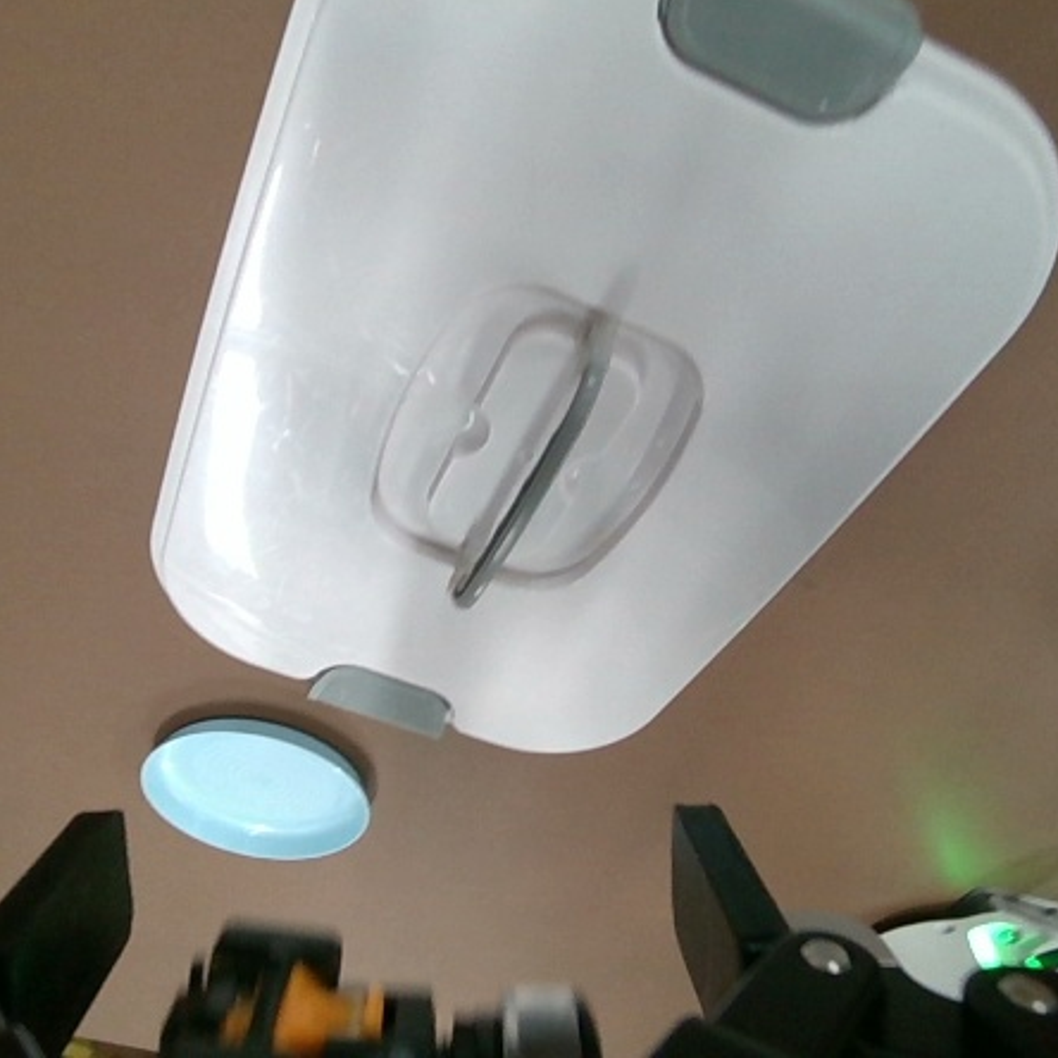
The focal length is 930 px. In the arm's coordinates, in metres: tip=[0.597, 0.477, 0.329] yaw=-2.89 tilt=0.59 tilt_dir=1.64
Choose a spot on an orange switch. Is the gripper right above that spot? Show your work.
Orange switch: pixel (301, 1016)
Going straight down, the gripper lands at: (399, 825)
Gap right in the image ~ -0.010 m
Gap up in the image ~ -0.002 m
Image right, in the arm's axes = (cos(yaw), sin(yaw)) = (cos(-2.89), sin(-2.89)) = (-0.969, -0.249)
Image up, in the arm's axes = (-sin(yaw), cos(yaw)) = (0.249, -0.969)
Move = gap right * image right + gap up * image up = -0.010 * (-0.969, -0.249) + (-0.002) * (0.249, -0.969) = (0.009, 0.004) m
Target = tip + move = (0.597, 0.477) + (0.009, 0.004) = (0.606, 0.481) m
Distance to move = sqrt(0.009**2 + 0.004**2) = 0.010 m
Lined up (within 0.02 m)? 0.010 < 0.02, so yes
